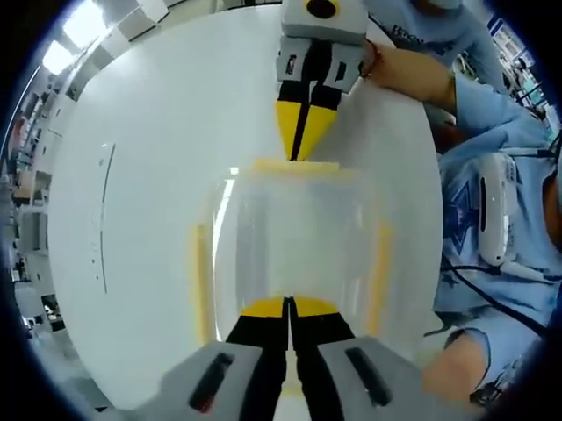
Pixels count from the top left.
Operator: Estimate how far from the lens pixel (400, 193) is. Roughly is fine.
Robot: Roughly 20 cm from the viewpoint.
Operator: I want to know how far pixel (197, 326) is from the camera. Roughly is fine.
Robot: Its depth is about 19 cm.
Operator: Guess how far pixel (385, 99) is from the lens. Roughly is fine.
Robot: That's 22 cm.
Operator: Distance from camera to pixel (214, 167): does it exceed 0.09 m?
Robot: Yes
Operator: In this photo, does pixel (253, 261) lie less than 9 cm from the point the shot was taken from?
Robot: No
